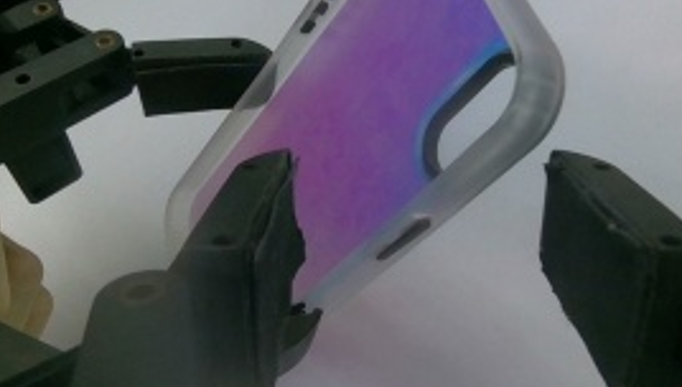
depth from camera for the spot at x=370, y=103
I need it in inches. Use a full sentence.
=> Along the camera's viewing axis, the spot at x=370, y=103 is 5.0 inches out.
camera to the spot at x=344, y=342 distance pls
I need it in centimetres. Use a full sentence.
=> The spot at x=344, y=342 lies at roughly 22.1 centimetres from the camera.
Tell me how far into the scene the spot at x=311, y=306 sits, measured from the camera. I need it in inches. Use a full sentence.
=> The spot at x=311, y=306 is at a depth of 5.0 inches.
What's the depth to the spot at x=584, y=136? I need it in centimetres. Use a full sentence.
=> The spot at x=584, y=136 has a depth from the camera of 23.5 centimetres.
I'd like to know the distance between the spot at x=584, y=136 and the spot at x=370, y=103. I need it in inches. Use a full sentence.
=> Measured point to point, the spot at x=584, y=136 and the spot at x=370, y=103 are 5.8 inches apart.
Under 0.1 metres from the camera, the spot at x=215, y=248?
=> Yes
